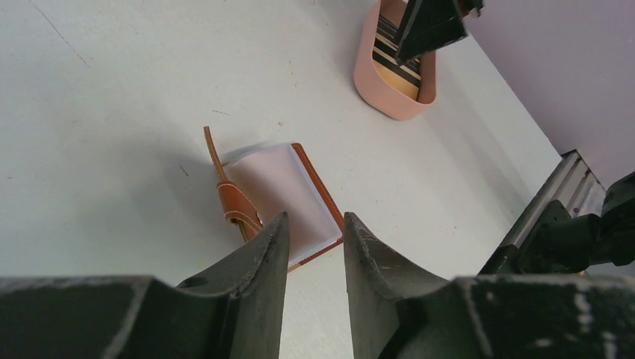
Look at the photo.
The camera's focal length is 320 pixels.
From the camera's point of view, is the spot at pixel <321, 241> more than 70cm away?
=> no
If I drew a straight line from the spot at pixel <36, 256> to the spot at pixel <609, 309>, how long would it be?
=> I get 25.3cm.
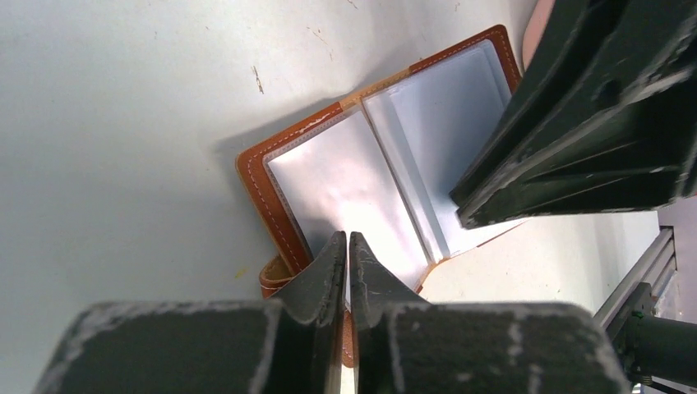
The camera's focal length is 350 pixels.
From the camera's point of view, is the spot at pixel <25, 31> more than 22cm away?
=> no
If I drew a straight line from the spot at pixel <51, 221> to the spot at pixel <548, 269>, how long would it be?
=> I get 32.2cm.
